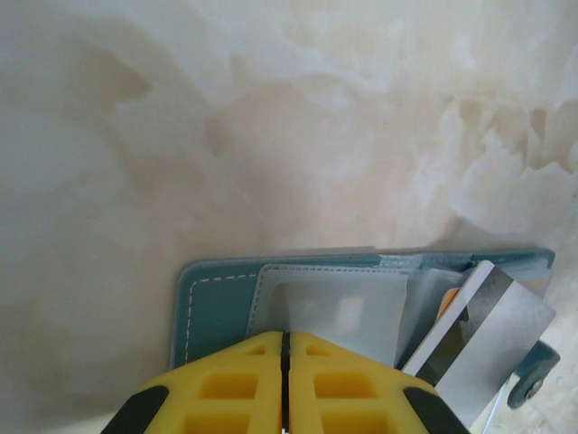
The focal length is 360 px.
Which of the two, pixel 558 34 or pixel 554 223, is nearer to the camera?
pixel 558 34

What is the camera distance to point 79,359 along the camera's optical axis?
76 mm

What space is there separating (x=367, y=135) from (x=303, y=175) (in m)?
0.020

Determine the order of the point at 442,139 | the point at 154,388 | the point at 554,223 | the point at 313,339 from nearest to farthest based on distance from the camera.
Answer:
the point at 154,388, the point at 313,339, the point at 442,139, the point at 554,223

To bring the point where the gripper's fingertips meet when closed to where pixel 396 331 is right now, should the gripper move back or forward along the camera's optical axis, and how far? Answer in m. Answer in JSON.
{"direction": "forward", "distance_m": 0.026}

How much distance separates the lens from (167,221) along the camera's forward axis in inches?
2.94

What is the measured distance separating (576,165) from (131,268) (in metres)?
0.170

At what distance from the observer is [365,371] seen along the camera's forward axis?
69 millimetres

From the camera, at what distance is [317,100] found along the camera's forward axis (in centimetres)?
8.1

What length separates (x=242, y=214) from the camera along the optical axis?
0.082 meters

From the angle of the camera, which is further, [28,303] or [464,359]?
[464,359]

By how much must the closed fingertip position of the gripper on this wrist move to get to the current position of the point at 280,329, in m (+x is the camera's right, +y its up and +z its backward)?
(-0.002, 0.004, -0.003)

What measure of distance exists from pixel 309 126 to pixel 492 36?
6.3 centimetres

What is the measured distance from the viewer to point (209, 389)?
0.070m

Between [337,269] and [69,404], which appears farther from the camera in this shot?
[337,269]

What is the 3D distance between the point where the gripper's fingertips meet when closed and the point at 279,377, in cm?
2.7

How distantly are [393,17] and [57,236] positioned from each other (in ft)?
0.284

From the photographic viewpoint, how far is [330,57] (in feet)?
0.259

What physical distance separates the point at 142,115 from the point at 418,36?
6.9 cm

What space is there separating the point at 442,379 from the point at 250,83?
0.112 m

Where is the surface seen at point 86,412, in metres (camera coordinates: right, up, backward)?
(-0.045, -0.044, -0.081)

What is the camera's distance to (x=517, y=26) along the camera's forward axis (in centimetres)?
10.2

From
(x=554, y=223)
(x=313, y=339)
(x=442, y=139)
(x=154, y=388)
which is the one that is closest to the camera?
(x=154, y=388)

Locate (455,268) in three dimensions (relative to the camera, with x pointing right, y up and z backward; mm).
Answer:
(61, -17, -125)

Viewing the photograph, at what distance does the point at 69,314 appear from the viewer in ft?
0.236

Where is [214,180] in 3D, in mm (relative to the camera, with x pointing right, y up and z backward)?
(-15, 9, -76)

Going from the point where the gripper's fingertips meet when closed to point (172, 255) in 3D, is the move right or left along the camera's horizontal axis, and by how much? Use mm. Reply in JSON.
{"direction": "left", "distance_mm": 25}
